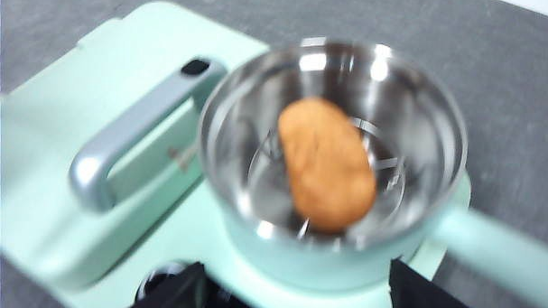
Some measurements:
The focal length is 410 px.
How far forward is the wrinkled potato, measured from the fingertips along where the gripper points?
[A] 31mm
[B] 58mm
[C] 107mm
C
sideways move needed to align with the wrinkled potato?
right by 19mm
